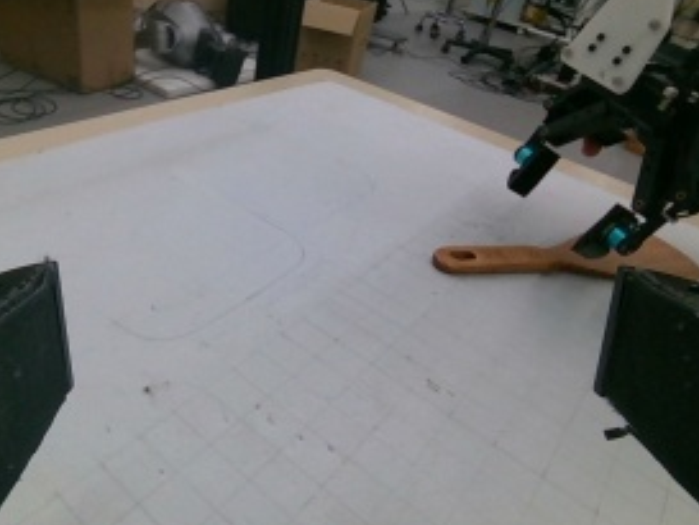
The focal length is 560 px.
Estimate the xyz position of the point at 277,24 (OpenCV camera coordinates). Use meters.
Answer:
(-0.204, -0.667, 1.533)

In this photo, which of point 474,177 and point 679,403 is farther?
point 474,177

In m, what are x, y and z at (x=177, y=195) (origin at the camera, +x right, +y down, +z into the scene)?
(-0.129, -0.050, 0.403)

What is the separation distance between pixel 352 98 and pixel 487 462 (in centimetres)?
50.8

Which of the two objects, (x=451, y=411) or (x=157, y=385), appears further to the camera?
(x=451, y=411)

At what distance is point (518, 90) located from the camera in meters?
3.415

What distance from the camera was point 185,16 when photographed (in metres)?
2.355

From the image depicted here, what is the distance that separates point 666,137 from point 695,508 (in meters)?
0.208

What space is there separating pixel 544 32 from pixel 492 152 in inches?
142.82

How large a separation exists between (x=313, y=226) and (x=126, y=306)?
15.9cm

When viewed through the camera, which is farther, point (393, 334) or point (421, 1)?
point (421, 1)

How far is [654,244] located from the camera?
50.5 centimetres

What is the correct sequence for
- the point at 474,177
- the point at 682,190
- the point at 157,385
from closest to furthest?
the point at 157,385 → the point at 682,190 → the point at 474,177

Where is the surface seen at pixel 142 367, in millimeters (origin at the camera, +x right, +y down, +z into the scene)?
(-102, 52, 263)

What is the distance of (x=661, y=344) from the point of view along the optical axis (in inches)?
3.12

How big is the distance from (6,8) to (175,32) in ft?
2.201

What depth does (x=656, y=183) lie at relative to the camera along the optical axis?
36.8 cm

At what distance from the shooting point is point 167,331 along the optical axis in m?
0.287

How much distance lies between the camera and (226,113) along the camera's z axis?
55.6 cm

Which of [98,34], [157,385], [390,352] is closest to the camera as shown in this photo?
[157,385]

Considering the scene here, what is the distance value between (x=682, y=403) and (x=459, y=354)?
0.256m

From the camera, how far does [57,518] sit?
195mm

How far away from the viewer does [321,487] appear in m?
0.236
